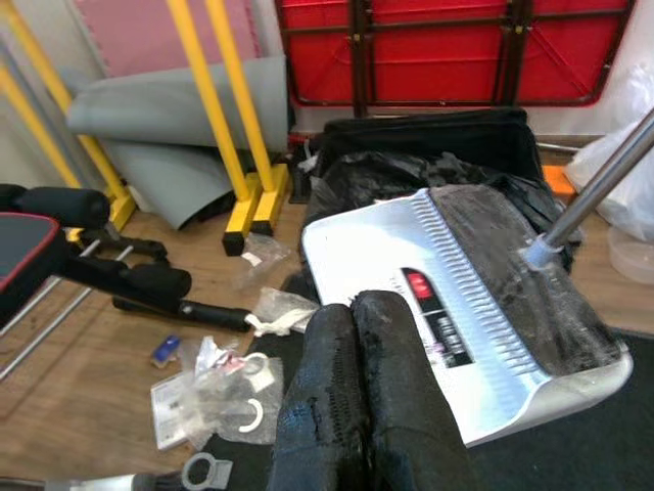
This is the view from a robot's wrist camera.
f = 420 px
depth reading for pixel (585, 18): 0.954 metres
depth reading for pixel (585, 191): 0.357 metres
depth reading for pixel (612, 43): 0.970 metres
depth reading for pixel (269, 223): 1.141 metres
